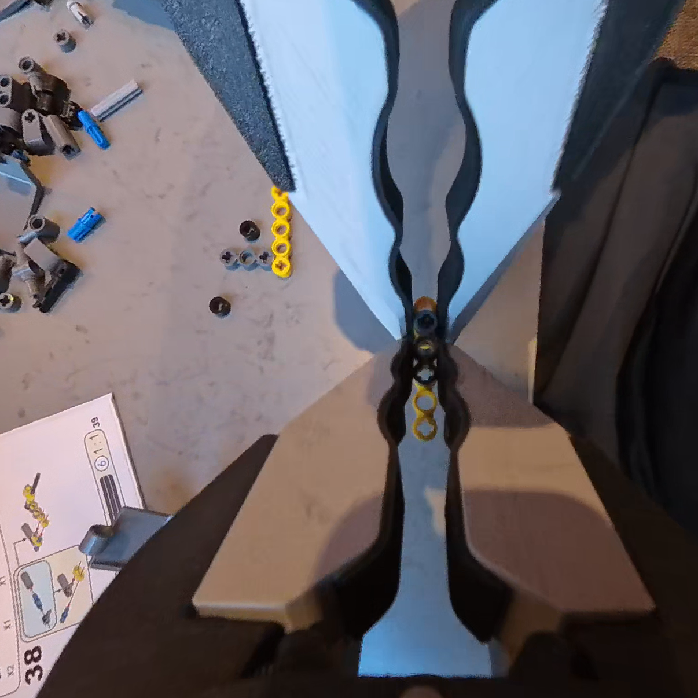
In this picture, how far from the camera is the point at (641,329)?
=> approximately 24.0 cm
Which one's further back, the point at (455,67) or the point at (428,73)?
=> the point at (428,73)
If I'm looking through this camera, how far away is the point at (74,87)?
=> approximately 24.6 cm
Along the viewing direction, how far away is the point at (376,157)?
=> approximately 10.7 cm
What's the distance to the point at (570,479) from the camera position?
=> approximately 7.7 cm
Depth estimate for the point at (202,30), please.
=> approximately 9.6 cm
